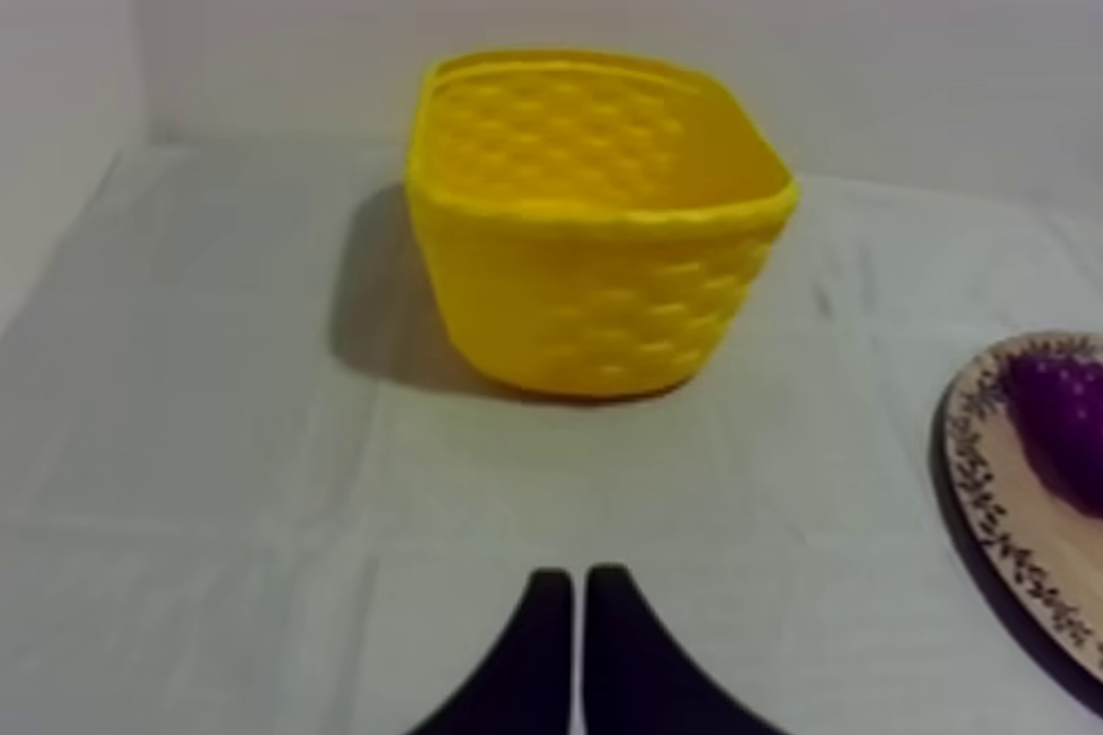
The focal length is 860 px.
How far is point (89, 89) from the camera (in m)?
0.541
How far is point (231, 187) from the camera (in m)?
0.602
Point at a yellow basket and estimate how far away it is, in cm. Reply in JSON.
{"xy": [600, 183], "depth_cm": 57.6}
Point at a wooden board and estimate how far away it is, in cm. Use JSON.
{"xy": [1057, 551], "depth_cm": 37.2}
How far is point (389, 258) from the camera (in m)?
0.534
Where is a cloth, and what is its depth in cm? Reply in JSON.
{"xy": [218, 520], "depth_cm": 36.6}
